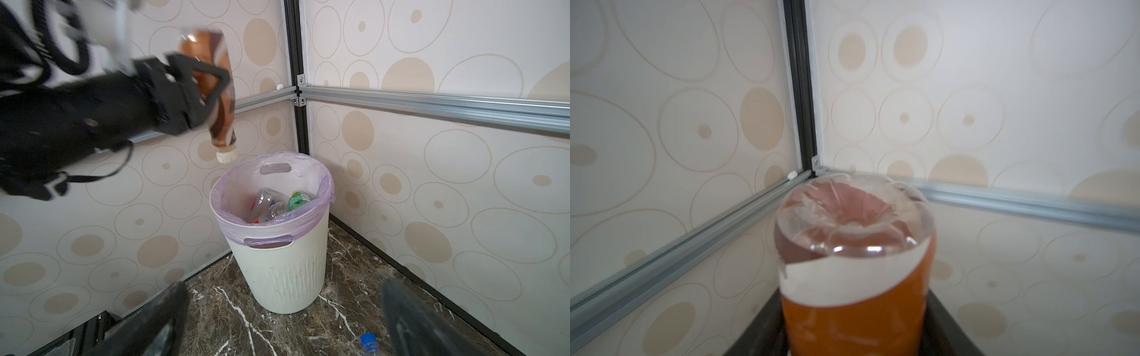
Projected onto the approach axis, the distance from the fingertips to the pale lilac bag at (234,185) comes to 38cm.
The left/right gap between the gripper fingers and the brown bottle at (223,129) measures 8cm to the left.
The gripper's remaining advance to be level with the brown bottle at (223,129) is 21cm.
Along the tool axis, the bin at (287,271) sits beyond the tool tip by 21cm.
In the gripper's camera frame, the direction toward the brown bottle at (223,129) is up.
